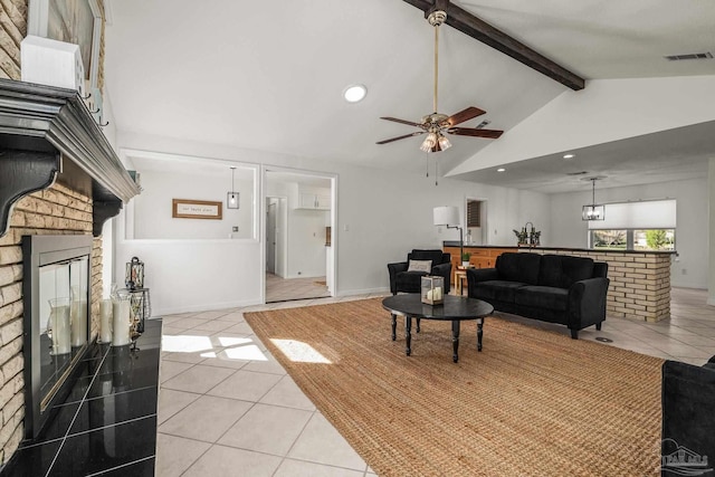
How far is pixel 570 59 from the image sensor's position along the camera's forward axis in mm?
3939

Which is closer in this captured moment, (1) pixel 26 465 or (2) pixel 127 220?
(1) pixel 26 465

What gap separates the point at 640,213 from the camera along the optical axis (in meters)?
7.95

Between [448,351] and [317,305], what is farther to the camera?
[317,305]

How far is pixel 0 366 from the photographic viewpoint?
1082mm

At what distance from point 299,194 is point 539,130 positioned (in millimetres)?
4793

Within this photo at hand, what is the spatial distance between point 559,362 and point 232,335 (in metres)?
3.03

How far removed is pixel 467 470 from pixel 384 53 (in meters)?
3.71

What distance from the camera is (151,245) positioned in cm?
429

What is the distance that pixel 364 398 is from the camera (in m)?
2.16

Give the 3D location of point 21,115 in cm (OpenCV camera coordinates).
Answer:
(-73, -27, 73)

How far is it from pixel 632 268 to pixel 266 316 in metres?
4.72

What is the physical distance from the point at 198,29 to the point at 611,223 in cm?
963

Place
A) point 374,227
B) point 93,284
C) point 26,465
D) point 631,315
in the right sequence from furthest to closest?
point 374,227, point 631,315, point 93,284, point 26,465

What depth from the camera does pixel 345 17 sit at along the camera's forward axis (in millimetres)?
3131

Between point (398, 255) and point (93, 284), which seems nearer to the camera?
point (93, 284)

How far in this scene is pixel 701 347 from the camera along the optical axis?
124 inches

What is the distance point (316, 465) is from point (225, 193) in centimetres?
631

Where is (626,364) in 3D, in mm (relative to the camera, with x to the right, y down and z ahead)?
(2155, 1013, 2709)

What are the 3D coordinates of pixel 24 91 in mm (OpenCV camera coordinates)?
(-714, -316, 723)

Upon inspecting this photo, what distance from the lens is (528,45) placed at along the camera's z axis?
373cm

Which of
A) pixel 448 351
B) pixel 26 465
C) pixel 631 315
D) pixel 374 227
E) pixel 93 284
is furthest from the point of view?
pixel 374 227

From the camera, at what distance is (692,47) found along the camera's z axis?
305cm
